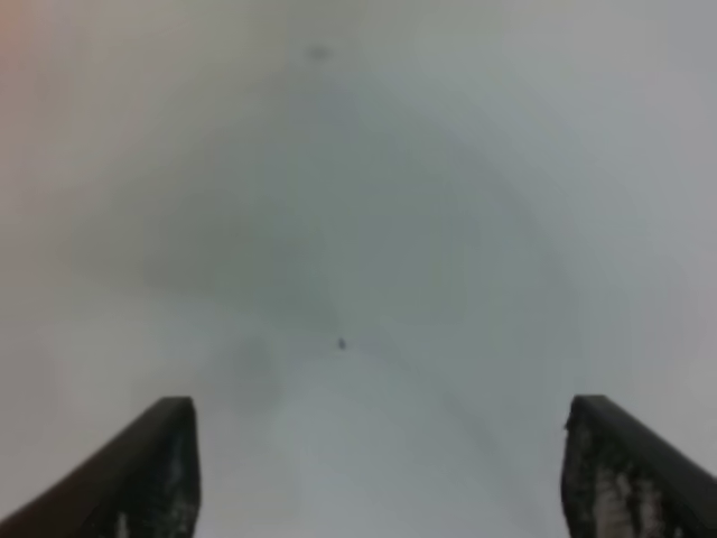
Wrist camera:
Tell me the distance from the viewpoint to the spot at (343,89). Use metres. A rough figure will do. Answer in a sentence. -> The distance from the camera to the spot at (343,89) is 0.29 metres.
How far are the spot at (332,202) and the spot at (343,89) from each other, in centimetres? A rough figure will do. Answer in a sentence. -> As the crow flies, the spot at (332,202) to the spot at (343,89) is 5 centimetres.
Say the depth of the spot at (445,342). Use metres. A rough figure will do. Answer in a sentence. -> From the lens, the spot at (445,342) is about 0.26 metres away.
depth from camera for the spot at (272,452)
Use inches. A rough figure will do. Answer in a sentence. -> Relative to the camera, the spot at (272,452) sits at a depth of 9 inches.
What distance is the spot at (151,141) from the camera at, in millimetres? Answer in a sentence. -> Looking through the camera, the spot at (151,141) is about 261 millimetres away.
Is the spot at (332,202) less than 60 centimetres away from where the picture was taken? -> yes
